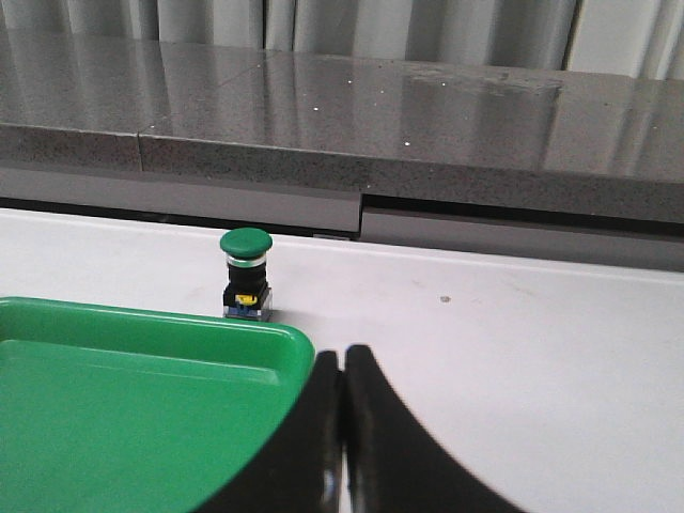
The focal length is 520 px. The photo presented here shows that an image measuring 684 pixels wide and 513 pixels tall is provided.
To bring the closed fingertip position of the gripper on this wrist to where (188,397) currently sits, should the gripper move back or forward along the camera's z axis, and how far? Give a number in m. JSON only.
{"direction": "forward", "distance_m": 0.231}

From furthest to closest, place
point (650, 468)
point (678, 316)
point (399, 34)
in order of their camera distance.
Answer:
point (399, 34)
point (678, 316)
point (650, 468)

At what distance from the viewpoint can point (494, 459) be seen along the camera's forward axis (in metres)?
0.32

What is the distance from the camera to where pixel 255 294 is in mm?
394

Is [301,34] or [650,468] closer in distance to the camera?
[650,468]

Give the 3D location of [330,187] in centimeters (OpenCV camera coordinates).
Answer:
(-0.8, -5.6, 51.8)

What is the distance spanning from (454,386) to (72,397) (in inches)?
10.02

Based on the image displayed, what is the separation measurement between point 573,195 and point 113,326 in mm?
410

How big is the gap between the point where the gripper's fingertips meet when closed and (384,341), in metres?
0.30

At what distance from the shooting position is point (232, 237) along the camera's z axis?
0.39 metres

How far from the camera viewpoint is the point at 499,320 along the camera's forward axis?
1.459 ft

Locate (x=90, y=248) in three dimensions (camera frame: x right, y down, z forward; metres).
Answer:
(-0.241, 0.004, 0.515)

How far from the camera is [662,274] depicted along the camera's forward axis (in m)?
0.53

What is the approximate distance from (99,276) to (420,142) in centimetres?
33.5

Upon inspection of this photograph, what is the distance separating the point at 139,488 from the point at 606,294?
0.42 metres

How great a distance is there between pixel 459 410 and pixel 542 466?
5.9 cm

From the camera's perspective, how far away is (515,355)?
40.5 centimetres

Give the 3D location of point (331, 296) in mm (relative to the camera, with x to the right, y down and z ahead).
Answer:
(-6, 46, 461)

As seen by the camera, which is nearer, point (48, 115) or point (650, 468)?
point (650, 468)

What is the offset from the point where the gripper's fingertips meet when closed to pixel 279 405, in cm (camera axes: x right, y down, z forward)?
(-4.2, 7.4, 22.9)

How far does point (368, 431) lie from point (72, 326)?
14.27 inches

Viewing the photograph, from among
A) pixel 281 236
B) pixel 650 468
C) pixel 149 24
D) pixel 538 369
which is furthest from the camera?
pixel 149 24

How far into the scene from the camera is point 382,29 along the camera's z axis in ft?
3.17

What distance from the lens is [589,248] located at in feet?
1.75

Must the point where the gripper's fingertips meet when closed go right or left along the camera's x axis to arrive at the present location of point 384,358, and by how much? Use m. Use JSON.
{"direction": "right", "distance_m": 0.031}

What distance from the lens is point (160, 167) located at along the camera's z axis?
1.740 feet
